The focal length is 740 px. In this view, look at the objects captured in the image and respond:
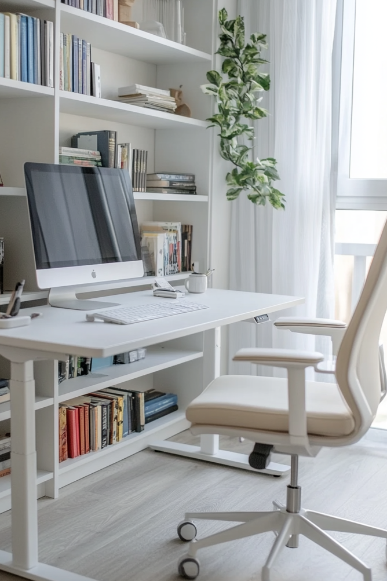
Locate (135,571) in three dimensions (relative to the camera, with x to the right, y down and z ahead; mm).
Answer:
(-169, 824, 2143)

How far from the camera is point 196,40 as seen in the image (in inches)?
138

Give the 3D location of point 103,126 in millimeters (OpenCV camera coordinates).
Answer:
(-394, -721, 3282)

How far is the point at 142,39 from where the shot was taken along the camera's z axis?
10.1 feet

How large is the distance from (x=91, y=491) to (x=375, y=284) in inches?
58.0

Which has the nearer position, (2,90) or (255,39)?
(2,90)

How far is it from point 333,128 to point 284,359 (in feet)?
6.53

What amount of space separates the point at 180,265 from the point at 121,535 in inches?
55.7

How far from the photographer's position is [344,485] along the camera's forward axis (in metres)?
2.89

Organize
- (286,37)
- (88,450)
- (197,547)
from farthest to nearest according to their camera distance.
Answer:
1. (286,37)
2. (88,450)
3. (197,547)

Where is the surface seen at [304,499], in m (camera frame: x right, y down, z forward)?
(0.41, 0.77, 2.73)

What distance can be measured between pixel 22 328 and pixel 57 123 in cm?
87

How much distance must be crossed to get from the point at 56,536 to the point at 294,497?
0.79 meters

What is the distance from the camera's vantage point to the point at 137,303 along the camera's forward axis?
258cm

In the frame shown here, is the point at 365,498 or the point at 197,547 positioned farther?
the point at 365,498

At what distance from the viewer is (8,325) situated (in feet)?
6.61

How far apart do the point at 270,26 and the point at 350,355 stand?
216 cm

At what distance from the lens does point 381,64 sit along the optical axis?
3.49 meters

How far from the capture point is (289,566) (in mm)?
2203

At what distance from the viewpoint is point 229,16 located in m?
3.61

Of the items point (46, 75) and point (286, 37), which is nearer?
point (46, 75)

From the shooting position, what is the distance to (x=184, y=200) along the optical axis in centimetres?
347

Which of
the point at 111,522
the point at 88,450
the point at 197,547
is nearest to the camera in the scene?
the point at 197,547
